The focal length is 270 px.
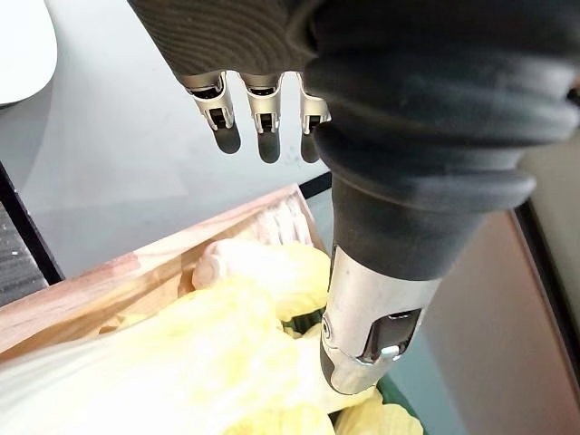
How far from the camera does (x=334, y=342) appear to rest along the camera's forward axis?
0.110 meters

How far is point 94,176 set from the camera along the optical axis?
621 millimetres

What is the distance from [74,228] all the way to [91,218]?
0.155 ft

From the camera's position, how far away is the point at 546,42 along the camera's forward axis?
45mm

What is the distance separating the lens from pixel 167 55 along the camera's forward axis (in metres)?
0.085

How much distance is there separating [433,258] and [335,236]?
29mm

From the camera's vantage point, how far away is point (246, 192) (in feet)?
1.991

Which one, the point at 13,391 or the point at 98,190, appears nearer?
the point at 13,391

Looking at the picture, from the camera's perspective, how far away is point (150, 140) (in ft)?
2.001

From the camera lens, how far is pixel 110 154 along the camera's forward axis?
2.022 ft

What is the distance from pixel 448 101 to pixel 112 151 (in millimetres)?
734

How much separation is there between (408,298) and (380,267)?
0.68 inches

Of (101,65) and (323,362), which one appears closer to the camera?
(323,362)

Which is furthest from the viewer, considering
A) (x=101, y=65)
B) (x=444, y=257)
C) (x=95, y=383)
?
(x=101, y=65)

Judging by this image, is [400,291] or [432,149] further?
[400,291]

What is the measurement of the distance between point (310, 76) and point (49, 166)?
0.809 meters

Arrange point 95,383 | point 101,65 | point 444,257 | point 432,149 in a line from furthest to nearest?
1. point 101,65
2. point 95,383
3. point 444,257
4. point 432,149

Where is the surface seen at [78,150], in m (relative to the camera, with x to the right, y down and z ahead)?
(-0.498, -0.173, 0.619)

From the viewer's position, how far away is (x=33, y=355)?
9.9 centimetres

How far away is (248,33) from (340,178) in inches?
1.70

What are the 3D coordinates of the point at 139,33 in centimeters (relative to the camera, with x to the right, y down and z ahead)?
(-34.7, -42.4, 59.5)

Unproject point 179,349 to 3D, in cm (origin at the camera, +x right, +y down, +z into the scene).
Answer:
(-5.4, 5.7, 12.6)

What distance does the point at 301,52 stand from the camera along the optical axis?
6.8 centimetres
